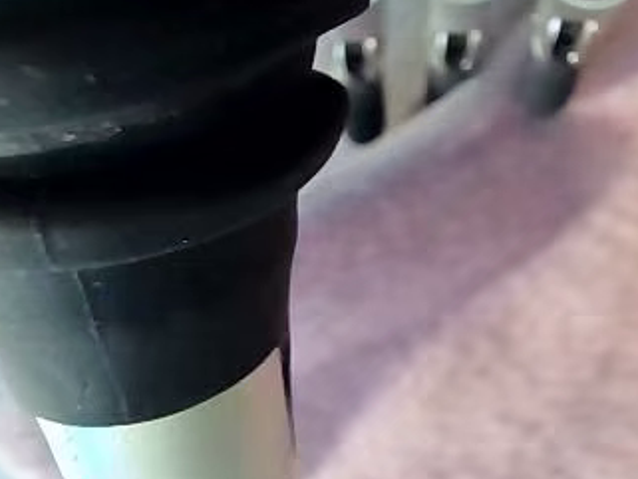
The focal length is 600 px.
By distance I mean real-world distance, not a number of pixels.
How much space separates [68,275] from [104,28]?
27 millimetres

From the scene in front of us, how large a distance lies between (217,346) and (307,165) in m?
0.03

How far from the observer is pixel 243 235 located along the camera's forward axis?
69 mm

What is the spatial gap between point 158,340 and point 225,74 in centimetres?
3.4

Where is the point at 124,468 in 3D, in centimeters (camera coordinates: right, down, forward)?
(-2.5, 3.0, 8.7)

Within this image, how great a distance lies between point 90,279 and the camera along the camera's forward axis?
66 mm

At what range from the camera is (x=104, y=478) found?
89 mm

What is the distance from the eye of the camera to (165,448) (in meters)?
0.09

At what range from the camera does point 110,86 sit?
2.01 inches

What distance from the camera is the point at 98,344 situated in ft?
0.24

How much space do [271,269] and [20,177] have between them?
0.03 metres

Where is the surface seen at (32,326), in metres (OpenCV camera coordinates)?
(-0.030, 0.009, 0.071)

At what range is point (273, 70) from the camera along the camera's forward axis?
0.06 metres

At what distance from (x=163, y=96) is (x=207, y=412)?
46 mm

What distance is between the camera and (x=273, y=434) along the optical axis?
0.311 ft

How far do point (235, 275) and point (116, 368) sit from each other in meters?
0.02

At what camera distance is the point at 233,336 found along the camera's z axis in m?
0.08

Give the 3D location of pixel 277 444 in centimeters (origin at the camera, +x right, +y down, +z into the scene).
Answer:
(-0.6, 3.1, 9.7)
